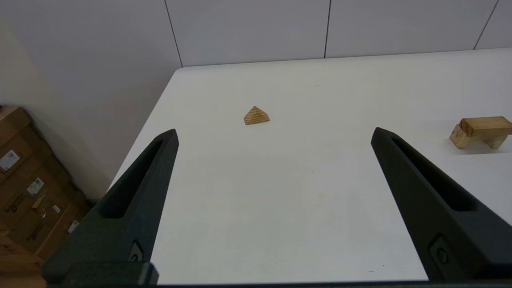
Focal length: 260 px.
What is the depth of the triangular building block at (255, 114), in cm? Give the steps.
Actual size ≈ 4.2 cm
Endpoints: (244, 116), (265, 113)
Apparent size = sqrt((265 - 244)^2 + (116 - 113)^2) = 21 px
Depth = focal length * actual size / apparent size = 260 * 4.2 / 21 = 52.0 cm
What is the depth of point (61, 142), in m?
1.00
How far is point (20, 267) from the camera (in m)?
1.03
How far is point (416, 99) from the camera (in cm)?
53.8
